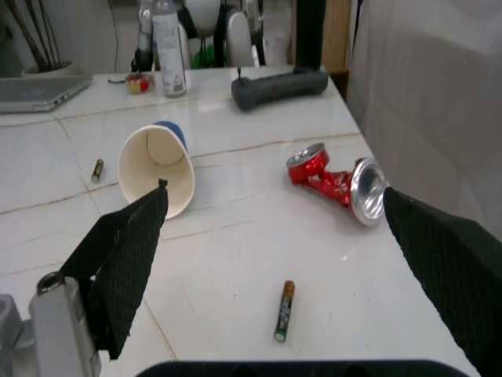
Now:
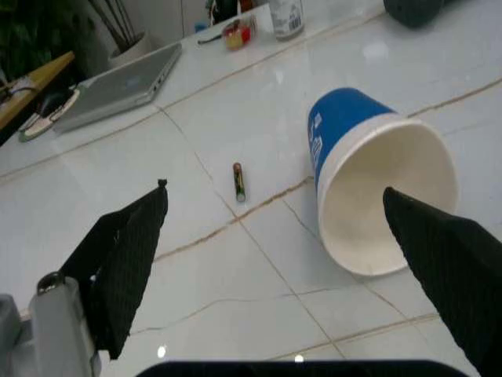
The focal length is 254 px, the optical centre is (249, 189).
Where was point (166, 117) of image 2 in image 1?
[59, 125]
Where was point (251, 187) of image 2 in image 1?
[106, 174]
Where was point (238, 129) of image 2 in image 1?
[112, 143]
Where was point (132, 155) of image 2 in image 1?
[17, 145]
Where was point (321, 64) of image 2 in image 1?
[184, 117]
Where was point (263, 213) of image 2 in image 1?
[107, 190]
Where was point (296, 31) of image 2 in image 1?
[179, 93]
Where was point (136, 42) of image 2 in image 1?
[60, 67]
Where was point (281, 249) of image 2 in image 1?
[110, 208]
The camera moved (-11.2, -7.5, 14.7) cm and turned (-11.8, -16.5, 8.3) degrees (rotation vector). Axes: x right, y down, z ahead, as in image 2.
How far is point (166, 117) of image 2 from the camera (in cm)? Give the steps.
In image 1: (59, 125)
Lens distortion: small, but non-square pixels can throw off triangulation
Estimated depth ≈ 45.5 cm
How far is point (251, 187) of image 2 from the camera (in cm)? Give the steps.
In image 1: (106, 174)
Lens distortion: small
With the camera's turn undone = (106, 174) rotated by (11.8, 16.5, -8.3) degrees = (184, 139)
Shift in x = 184 − 251 = -67 px
Pixels from centre = 184 − 249 = -65 px
Depth = (focal length × move right − pixels from centre × move ahead) ÷ shift = (254 × (-11.2) − (-65) × 14.7) ÷ (-67) = (-2844.8 − (-955.5)) ÷ (-67) = -1889.3 ÷ (-67) = 28.2 cm
